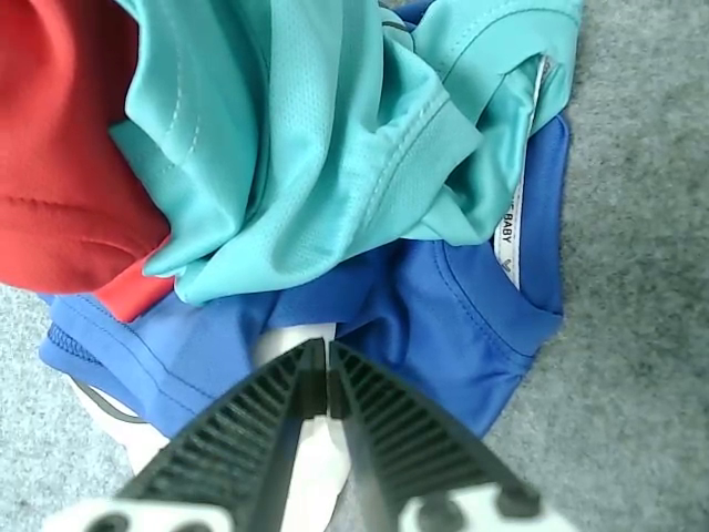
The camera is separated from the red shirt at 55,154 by 12.1 cm.
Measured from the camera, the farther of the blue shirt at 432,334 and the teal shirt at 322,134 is the blue shirt.
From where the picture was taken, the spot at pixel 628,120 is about 21.1 cm away.
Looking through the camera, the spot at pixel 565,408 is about 20.5 cm away.
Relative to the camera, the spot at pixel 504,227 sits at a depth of 21.5 cm.
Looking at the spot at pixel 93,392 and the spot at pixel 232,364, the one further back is the spot at pixel 93,392.
